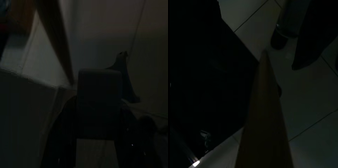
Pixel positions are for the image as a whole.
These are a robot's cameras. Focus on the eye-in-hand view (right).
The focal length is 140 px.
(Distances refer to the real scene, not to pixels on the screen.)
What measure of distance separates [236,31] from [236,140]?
54.9 cm

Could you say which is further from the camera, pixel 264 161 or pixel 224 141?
pixel 224 141

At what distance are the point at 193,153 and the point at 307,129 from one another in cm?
53.8

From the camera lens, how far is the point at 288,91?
66.5cm

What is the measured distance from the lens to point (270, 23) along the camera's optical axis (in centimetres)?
61.9

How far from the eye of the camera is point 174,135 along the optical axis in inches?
23.34

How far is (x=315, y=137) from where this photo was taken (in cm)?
68.6

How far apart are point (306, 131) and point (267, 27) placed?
52.0cm

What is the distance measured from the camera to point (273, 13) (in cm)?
61.1

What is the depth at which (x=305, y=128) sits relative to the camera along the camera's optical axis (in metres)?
0.685

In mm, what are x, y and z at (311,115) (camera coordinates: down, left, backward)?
(150, -274, -672)

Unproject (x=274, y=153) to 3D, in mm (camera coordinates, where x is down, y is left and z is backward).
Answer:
(54, -16, -108)

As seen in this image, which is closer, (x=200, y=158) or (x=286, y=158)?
(x=286, y=158)

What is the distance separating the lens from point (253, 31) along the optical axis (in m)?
0.636

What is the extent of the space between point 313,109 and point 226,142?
47.7 centimetres

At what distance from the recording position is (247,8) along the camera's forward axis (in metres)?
0.622
